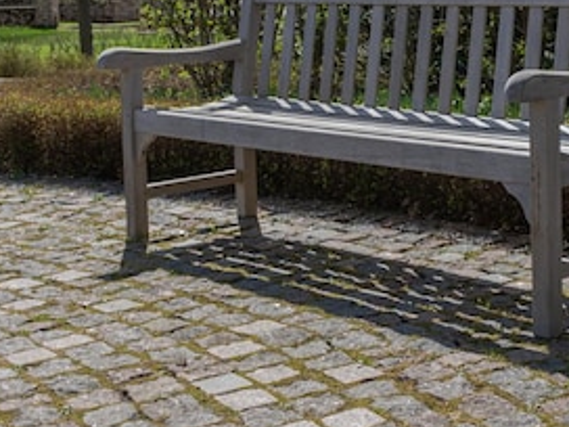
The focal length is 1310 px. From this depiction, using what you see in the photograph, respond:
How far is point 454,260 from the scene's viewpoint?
17.6 ft

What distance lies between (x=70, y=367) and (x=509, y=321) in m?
1.47

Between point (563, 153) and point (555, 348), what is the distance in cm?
63

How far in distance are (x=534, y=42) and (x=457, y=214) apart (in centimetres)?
135

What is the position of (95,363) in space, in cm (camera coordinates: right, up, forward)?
(-60, -48, 423)

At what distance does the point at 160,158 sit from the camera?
7.42 meters

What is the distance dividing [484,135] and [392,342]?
34.7 inches

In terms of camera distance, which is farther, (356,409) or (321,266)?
(321,266)

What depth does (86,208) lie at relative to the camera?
22.6 ft

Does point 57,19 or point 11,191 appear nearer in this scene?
point 11,191

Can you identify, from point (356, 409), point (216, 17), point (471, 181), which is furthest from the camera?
point (216, 17)

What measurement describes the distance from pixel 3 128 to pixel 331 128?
3.62 m

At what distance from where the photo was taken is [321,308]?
4.75m

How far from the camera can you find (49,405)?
3879 mm

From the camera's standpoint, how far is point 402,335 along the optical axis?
4.37 meters

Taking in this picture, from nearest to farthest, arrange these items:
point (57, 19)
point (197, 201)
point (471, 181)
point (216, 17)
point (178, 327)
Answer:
point (178, 327) → point (471, 181) → point (197, 201) → point (216, 17) → point (57, 19)

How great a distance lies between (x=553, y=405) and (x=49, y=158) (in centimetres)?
488

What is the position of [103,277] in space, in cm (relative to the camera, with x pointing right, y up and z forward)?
(-73, -26, 537)

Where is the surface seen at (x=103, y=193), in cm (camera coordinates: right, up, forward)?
(-99, 11, 728)

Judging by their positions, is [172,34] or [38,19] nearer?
[172,34]

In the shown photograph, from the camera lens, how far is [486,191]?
5810mm

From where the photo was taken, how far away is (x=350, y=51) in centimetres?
570

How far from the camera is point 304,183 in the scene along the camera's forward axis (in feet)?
22.2
